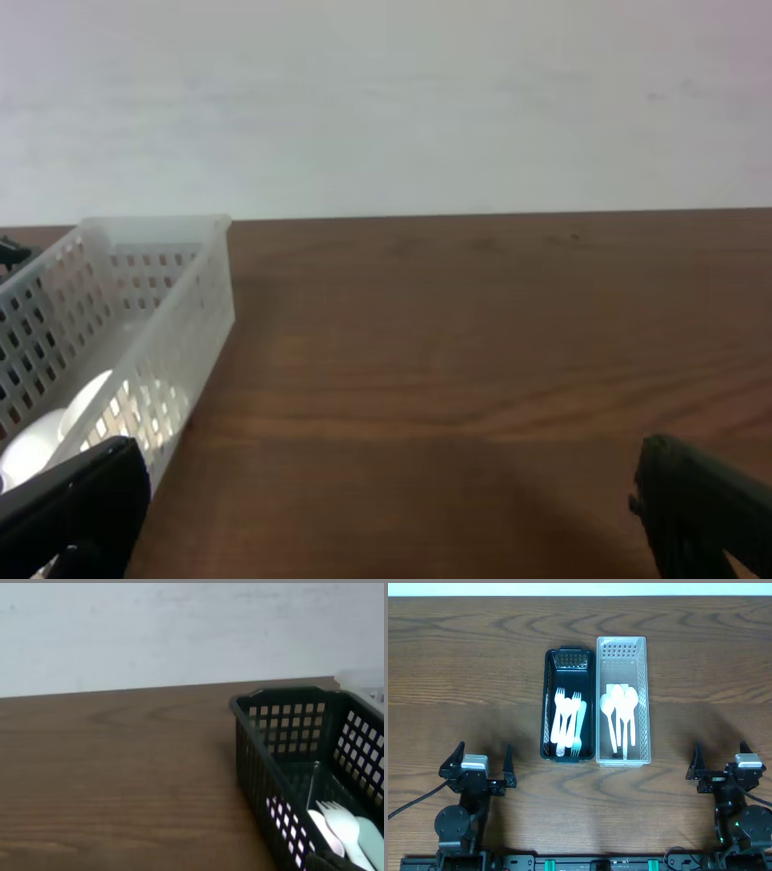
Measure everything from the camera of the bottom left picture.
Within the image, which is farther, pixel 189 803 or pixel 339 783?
pixel 339 783

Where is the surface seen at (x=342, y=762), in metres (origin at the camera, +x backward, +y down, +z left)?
(-0.401, 0.037, -0.152)

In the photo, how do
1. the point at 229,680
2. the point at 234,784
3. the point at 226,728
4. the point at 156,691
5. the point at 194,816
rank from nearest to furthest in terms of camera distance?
1. the point at 194,816
2. the point at 234,784
3. the point at 226,728
4. the point at 156,691
5. the point at 229,680

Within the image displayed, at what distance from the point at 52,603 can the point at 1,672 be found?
14.1 centimetres

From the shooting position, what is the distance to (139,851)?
30.8 centimetres

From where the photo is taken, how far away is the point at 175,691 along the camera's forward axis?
605 millimetres

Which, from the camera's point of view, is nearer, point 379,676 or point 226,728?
point 379,676

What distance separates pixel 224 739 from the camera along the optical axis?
1.567 ft

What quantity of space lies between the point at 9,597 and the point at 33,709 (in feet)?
0.555

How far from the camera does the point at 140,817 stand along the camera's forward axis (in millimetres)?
344

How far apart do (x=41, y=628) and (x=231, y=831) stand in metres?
0.411

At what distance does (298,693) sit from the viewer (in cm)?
39.7

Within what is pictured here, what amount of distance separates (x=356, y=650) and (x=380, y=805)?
39.2cm

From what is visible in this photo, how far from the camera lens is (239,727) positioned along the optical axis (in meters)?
0.364

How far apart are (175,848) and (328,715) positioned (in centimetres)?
21.5

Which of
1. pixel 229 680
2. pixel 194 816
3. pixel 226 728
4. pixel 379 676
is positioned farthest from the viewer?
pixel 229 680

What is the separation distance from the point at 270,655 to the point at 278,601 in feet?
0.281

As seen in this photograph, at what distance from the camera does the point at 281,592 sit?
591 mm

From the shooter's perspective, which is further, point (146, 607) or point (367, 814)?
point (146, 607)

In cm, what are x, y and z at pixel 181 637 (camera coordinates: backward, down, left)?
(-59.0, -14.2, 1.9)

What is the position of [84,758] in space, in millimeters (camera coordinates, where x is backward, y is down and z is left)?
(-427, 38, 131)

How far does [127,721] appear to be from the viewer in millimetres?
511

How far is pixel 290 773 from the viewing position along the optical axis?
41.3cm
